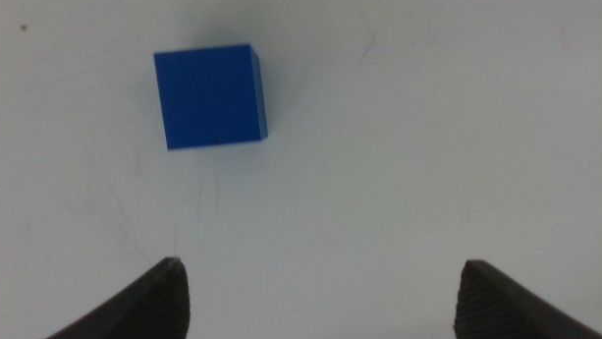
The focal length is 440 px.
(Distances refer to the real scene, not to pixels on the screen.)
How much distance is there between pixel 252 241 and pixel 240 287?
3.4cm

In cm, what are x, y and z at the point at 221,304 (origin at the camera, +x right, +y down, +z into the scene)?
(-5.4, 9.2, 30.4)

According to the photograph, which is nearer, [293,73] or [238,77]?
[238,77]

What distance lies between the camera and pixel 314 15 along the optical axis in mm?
278

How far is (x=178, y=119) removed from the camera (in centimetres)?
23.7

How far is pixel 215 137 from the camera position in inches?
9.34

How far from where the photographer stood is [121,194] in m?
0.292

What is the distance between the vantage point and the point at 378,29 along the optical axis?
0.279 metres

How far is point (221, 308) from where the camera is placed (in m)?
0.305

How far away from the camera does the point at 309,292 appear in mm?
303

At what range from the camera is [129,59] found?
0.284 metres

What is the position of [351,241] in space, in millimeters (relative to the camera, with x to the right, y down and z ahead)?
(34, 48, 298)

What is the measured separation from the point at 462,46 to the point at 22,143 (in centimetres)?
28.9

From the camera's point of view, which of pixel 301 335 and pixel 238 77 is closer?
pixel 238 77

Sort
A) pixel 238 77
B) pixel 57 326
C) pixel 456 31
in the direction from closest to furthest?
1. pixel 238 77
2. pixel 456 31
3. pixel 57 326

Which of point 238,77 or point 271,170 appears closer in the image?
point 238,77

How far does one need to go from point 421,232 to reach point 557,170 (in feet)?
0.309

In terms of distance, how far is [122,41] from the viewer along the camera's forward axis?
0.282 m

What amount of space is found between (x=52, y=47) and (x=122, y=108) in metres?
0.057

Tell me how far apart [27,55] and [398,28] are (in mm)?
235

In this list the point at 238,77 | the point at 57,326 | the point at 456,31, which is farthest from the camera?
the point at 57,326

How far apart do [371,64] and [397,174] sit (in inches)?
2.86

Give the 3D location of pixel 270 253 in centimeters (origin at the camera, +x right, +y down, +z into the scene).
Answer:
(-2.1, 5.6, 30.0)
